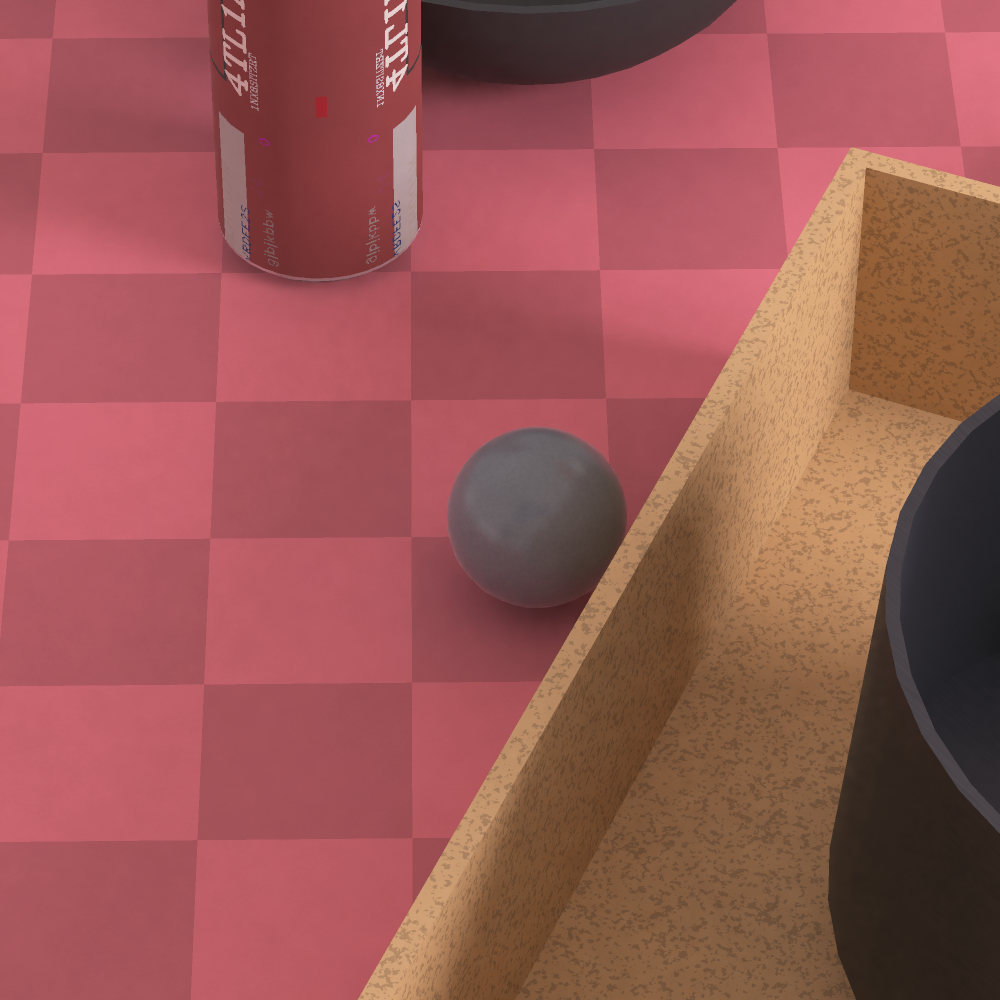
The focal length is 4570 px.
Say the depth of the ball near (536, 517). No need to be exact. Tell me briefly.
106 centimetres, roughly.
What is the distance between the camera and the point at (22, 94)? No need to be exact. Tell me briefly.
It's about 123 centimetres away.
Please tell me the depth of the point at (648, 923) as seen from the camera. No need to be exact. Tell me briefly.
Maybe 101 centimetres.
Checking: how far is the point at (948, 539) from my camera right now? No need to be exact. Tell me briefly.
Maybe 98 centimetres.
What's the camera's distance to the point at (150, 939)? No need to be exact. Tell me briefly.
I'd estimate 101 centimetres.
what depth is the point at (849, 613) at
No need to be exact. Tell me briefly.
I'd estimate 108 centimetres.
